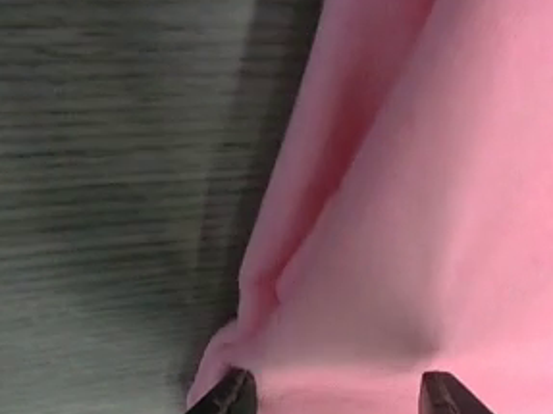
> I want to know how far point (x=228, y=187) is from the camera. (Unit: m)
It's about 0.122 m away.
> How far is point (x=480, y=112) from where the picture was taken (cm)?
11.9 cm.
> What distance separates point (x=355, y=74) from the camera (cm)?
Somewhere near 11.4 cm.
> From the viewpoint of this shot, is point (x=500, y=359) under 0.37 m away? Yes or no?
yes
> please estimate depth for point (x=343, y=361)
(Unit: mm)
Its depth is about 142 mm.
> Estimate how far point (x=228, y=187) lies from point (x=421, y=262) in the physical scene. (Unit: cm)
Roughly 3.8 cm.
